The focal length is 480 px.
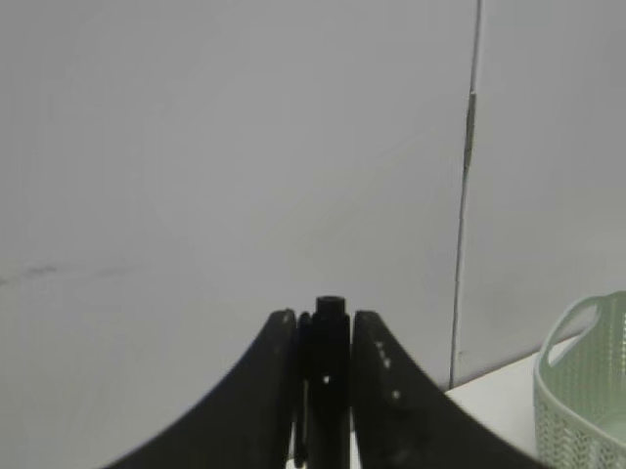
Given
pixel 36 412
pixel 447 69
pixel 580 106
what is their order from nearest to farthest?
pixel 36 412 → pixel 447 69 → pixel 580 106

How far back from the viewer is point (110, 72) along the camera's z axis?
20.2 cm

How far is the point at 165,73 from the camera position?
21.2 cm

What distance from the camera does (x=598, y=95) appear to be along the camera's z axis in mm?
334

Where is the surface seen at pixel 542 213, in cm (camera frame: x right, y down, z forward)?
(16.6, -0.3, 35.0)

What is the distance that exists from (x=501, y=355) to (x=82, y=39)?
1.168 ft

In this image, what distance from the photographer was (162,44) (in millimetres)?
208

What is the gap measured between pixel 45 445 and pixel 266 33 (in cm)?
22.7

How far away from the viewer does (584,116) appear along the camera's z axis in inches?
13.20

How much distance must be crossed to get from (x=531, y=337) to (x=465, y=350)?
0.068 metres

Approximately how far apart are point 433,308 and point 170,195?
0.652 ft

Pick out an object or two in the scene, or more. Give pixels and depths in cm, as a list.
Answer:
- black pen (332, 382): 10.3 cm

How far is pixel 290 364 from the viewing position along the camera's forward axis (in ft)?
0.326

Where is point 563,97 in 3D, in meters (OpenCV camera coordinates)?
(0.166, -0.080, 0.321)

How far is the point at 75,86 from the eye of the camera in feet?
0.652

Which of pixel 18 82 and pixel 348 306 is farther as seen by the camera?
pixel 348 306

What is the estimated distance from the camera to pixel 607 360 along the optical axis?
30.8 centimetres

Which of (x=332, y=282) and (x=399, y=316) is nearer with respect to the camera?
(x=332, y=282)
